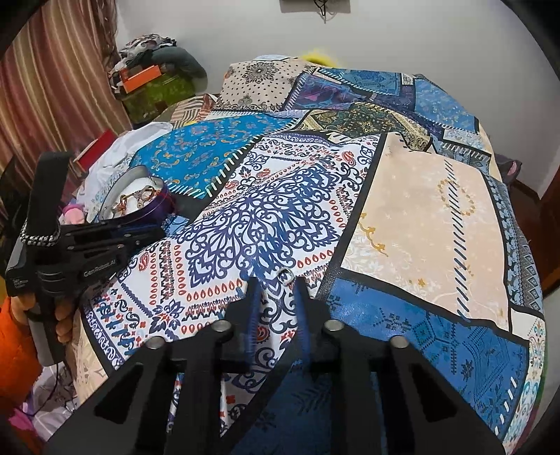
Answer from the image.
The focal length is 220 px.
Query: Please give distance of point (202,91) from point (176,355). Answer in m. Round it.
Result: approx. 1.96 meters
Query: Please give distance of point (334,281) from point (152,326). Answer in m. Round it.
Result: approx. 0.12 meters
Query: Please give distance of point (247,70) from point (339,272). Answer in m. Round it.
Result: approx. 0.63 meters
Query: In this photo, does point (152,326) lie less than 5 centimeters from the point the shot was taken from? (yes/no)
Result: no
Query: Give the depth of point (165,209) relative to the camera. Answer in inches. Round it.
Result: approx. 9 inches
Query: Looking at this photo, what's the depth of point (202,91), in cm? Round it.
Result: approx. 149 centimeters
